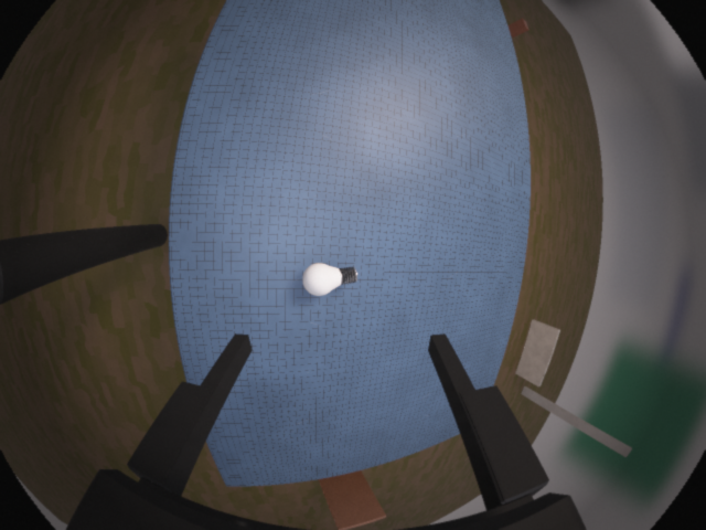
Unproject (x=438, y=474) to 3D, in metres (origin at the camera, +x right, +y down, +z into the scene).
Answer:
(0.883, 2.158, 1.803)

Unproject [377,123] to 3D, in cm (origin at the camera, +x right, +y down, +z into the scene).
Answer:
(2.7, -15.7, 24.2)

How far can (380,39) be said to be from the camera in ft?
0.725

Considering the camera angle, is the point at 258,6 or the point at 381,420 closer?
the point at 258,6

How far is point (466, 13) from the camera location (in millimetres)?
255

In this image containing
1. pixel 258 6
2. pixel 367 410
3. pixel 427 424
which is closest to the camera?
pixel 258 6

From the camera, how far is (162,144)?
694 millimetres

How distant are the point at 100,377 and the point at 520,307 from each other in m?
2.784

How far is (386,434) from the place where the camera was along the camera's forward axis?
1.089 ft

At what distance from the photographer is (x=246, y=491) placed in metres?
1.078

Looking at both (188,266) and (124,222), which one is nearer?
(188,266)

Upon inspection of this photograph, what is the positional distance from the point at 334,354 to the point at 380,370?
0.231 feet

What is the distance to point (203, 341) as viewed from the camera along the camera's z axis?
0.217 m

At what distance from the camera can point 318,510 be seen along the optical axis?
1340 mm

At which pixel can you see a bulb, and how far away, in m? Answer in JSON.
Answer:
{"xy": [327, 278], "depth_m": 0.222}

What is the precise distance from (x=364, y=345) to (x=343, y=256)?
0.110 metres

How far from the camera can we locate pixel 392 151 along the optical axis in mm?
254

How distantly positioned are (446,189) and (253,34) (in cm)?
30.0
